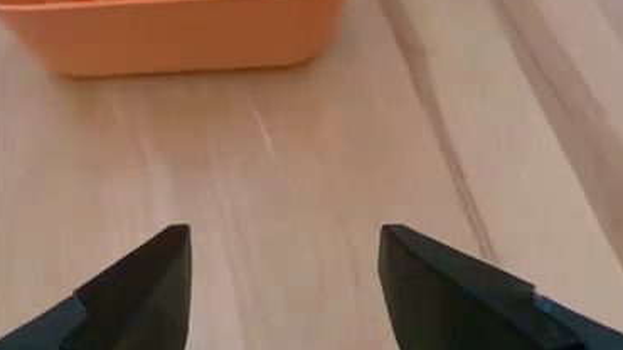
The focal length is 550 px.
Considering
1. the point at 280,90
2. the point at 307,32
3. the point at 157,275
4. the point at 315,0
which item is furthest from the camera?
the point at 280,90

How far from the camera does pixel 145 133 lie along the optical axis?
0.751 feet

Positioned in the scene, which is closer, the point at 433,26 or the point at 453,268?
the point at 453,268

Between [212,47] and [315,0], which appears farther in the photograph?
[212,47]

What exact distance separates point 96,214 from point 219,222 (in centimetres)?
5.1

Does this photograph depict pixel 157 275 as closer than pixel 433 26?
Yes

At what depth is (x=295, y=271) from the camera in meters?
0.208

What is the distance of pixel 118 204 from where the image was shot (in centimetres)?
21.5

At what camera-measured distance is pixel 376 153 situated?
0.753 feet

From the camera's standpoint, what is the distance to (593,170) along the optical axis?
0.757 feet

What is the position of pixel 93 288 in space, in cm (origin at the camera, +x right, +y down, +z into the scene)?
(-3.1, 1.6, 7.3)

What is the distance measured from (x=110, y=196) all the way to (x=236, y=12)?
0.297 feet

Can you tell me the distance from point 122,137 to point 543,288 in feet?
0.575

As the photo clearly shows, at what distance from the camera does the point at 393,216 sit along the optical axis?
0.219 meters

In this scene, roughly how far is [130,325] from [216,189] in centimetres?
15.7

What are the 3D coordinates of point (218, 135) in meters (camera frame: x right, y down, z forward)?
(-0.040, -0.017, 0.230)

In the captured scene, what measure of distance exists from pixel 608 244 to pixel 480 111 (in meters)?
0.069

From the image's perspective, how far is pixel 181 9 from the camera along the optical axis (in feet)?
0.621

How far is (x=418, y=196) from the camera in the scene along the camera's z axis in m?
0.223

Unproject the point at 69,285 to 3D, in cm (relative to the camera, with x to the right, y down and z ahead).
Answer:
(-9.3, 4.3, 20.1)

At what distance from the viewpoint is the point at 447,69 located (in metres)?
0.247

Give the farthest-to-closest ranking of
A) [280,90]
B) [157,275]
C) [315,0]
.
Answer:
[280,90], [315,0], [157,275]

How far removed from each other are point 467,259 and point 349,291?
0.391 feet
